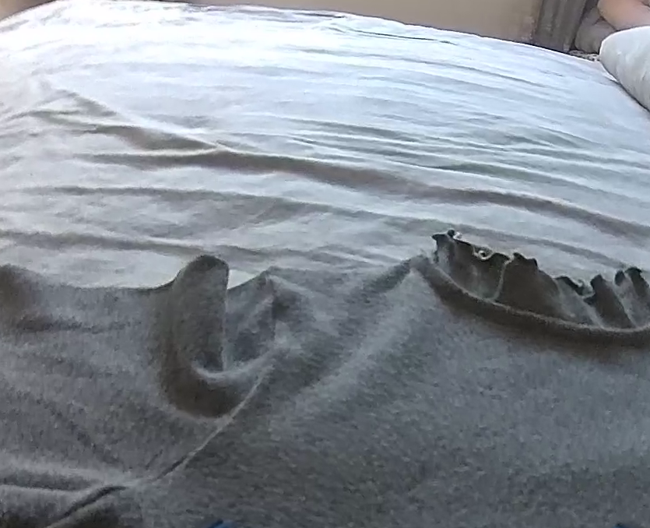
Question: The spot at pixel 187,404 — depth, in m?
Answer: 0.188 m

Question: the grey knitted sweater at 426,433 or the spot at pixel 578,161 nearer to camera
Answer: The grey knitted sweater at 426,433

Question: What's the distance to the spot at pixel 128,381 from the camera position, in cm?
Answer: 19.5 cm

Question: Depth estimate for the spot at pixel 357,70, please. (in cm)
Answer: 70.7 cm

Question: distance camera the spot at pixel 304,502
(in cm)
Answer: 15.7 cm

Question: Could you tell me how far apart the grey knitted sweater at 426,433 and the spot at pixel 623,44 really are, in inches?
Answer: 41.0 in

